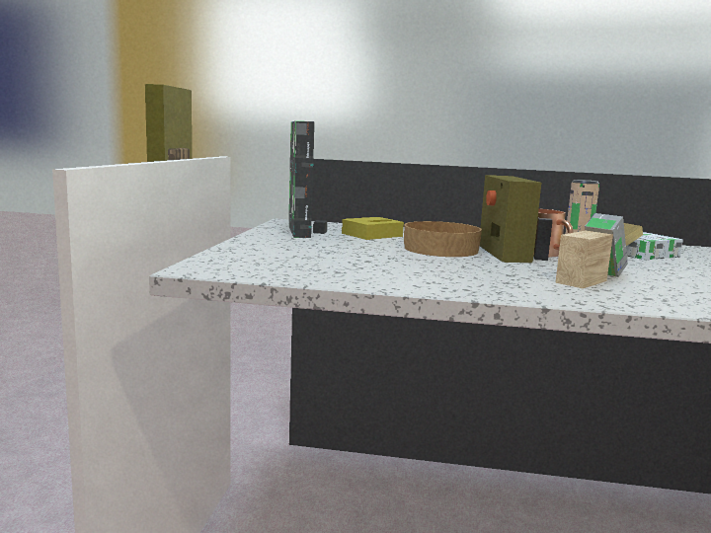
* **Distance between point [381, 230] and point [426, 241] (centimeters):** 17.2
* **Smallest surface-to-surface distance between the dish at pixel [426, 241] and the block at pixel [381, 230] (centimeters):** 7.1
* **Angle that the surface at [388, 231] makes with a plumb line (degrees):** 0
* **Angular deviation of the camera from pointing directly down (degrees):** 78
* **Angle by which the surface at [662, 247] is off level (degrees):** 90
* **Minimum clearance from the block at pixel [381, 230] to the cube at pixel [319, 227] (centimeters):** 3.2
